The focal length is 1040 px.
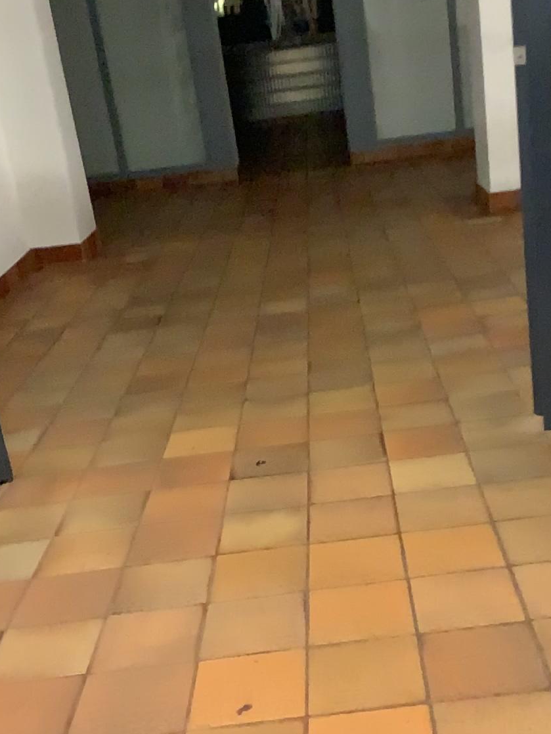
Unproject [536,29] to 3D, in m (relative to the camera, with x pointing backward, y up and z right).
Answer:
(-2.99, 0.97, 0.75)

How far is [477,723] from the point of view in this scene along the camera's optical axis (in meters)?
2.00

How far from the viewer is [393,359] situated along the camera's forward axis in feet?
13.8

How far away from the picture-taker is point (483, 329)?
443 centimetres

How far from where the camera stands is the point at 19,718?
88.8 inches

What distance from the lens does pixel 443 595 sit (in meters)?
2.47

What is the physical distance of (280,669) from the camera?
7.48 feet

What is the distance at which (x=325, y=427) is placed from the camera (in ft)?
11.9

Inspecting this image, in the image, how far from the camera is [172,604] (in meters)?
2.62

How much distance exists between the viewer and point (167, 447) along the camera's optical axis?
364cm

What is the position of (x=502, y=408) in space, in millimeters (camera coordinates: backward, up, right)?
(-3561, -143, 785)

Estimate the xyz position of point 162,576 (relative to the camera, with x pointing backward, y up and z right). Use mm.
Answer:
(-2775, -556, -299)
